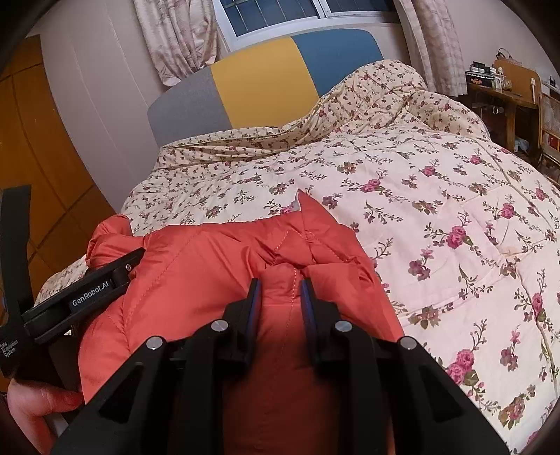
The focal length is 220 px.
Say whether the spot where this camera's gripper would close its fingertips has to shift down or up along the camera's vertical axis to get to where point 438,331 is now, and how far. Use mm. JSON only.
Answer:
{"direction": "down", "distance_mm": 27}

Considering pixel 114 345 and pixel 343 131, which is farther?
pixel 343 131

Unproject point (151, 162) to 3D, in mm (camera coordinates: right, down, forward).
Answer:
(-873, -493, 1209)

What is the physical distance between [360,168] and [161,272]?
10.08 inches

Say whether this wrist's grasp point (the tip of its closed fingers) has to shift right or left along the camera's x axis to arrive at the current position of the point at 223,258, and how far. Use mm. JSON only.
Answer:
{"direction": "left", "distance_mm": 39}

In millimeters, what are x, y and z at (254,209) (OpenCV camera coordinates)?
(-32, -32, 272)

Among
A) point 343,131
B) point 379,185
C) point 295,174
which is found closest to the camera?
point 379,185

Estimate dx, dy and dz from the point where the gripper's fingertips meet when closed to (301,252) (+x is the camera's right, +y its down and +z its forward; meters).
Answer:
(0.013, -0.026, 0.006)

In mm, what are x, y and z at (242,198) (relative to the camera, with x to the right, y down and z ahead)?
(-53, -52, 301)

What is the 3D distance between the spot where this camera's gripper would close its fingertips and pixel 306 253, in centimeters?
3.0

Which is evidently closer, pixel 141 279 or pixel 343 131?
pixel 141 279

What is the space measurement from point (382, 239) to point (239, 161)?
775 mm

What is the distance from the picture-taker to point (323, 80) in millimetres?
697

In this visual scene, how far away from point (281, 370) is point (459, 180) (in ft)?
0.90

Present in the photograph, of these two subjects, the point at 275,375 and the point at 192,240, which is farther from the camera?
the point at 192,240

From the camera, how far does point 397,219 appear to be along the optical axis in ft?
0.60

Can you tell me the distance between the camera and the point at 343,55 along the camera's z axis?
0.64 metres

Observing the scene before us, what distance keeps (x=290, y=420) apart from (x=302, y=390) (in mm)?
16

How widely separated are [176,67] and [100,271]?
1165 millimetres

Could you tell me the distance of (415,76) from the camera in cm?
56.1

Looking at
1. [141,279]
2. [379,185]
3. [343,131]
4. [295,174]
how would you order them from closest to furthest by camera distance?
[141,279] → [379,185] → [295,174] → [343,131]

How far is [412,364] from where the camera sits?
52mm

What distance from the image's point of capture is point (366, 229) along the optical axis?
0.19m

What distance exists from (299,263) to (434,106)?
772mm

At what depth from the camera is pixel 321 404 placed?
7.1 centimetres

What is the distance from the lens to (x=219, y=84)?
0.71 metres

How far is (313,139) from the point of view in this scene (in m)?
0.76
